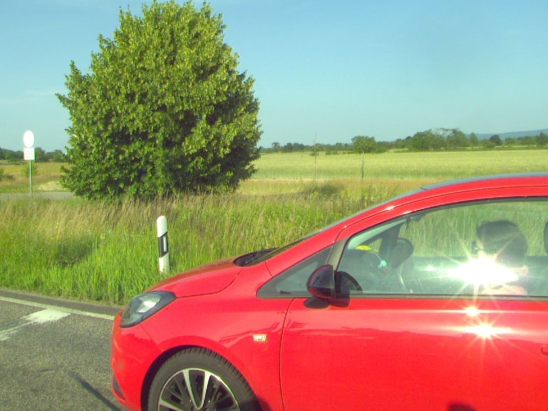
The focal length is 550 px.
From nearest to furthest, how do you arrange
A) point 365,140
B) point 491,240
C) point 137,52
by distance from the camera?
point 491,240 < point 137,52 < point 365,140

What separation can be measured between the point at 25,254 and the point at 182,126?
32.8 feet

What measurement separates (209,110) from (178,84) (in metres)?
1.27

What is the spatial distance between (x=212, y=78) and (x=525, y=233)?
16.1 meters

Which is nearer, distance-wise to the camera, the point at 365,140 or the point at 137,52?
the point at 137,52

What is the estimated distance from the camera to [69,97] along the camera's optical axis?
1816cm

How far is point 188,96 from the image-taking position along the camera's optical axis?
55.6ft

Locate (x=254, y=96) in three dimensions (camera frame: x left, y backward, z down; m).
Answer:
(0.74, -20.16, -3.83)

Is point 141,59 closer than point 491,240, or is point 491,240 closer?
point 491,240

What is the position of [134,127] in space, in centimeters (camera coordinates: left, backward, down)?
(444, -1693, -236)

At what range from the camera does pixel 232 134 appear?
17.5 m

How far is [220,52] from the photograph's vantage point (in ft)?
64.6

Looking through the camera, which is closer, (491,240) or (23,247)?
(491,240)

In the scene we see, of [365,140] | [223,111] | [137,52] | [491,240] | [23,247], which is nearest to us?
[491,240]

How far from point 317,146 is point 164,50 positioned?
16.6 metres

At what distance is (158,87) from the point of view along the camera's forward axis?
1694 cm

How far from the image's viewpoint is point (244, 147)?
18899 millimetres

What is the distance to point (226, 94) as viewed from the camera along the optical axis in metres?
18.1

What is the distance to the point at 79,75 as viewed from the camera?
17667mm

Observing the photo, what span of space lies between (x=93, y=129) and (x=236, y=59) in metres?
5.28

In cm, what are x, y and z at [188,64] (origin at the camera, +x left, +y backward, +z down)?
(271, -1688, -424)

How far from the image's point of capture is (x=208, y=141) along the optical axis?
56.2 feet

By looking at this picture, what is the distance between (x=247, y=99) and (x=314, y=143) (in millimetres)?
14161
